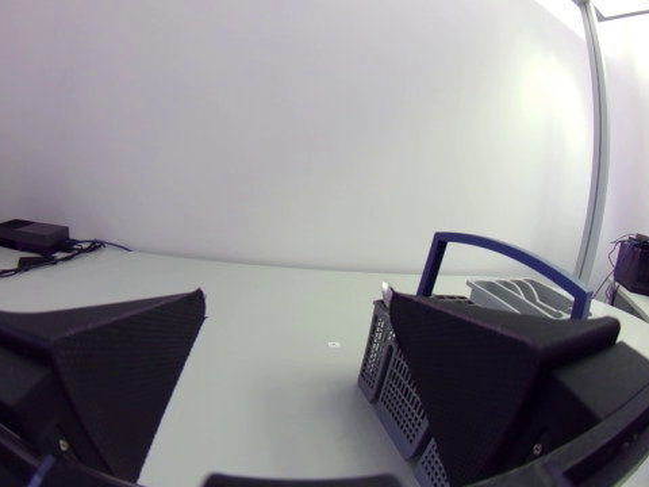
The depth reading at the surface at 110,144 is 63.1 centimetres.
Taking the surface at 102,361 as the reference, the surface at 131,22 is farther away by 50.0 centimetres.
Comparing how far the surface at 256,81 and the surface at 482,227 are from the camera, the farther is the surface at 482,227.
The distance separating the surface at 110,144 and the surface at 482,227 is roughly 115.1 centimetres.
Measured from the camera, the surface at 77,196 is 64.2 centimetres away.
